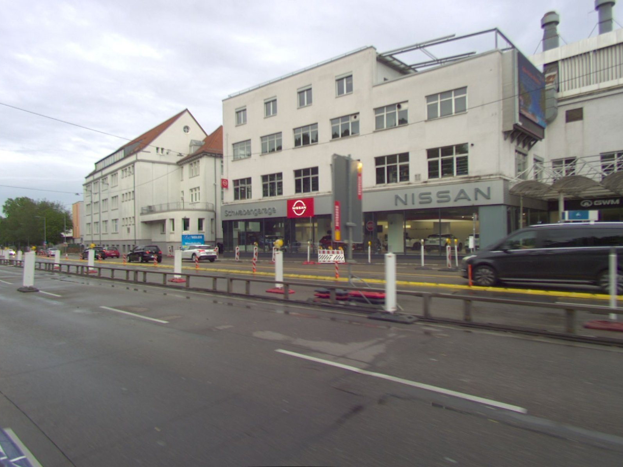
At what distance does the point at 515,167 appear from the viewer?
1098 inches

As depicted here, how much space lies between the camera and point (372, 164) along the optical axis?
103 ft

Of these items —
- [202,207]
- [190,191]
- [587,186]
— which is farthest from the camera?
[190,191]

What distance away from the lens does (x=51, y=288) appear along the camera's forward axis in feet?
43.7

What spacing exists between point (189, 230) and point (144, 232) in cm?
1081

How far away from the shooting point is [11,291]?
12480 millimetres

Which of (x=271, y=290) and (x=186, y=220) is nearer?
(x=271, y=290)

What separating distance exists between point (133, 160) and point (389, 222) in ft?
128

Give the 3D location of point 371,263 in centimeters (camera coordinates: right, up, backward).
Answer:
(429, -211, -2825)

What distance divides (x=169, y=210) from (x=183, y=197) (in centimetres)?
985

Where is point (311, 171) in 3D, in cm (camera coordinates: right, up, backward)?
(-1, 606, -3892)

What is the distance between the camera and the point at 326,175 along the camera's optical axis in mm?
34081

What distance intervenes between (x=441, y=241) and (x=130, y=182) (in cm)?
4603

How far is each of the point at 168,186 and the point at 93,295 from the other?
163 feet

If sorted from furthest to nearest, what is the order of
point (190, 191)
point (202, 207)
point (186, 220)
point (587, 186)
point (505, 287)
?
point (190, 191), point (202, 207), point (186, 220), point (587, 186), point (505, 287)

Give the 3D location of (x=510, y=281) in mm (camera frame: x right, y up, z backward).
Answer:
(6007, -1425, -12074)

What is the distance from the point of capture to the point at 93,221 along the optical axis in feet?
238

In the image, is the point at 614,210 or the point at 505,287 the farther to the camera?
the point at 614,210

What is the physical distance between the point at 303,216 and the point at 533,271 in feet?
80.3

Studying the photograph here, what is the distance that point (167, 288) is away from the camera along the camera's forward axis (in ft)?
43.2

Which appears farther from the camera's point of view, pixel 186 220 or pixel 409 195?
pixel 186 220

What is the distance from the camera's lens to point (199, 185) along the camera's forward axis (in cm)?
5377

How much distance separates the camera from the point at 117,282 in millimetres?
15510
